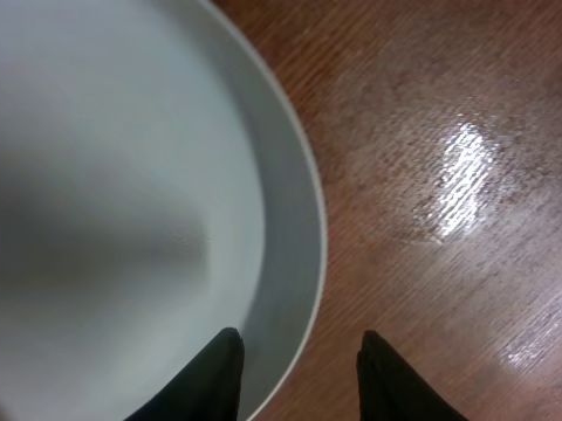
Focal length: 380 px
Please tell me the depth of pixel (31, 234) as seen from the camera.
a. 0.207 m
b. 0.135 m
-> b
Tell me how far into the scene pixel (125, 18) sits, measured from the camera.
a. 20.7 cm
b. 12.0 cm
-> b
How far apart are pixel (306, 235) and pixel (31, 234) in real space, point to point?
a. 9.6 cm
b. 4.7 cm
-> a
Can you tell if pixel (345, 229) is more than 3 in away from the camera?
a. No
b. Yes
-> b
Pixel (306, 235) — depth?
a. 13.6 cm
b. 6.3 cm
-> a
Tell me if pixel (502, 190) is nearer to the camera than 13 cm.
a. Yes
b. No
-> b
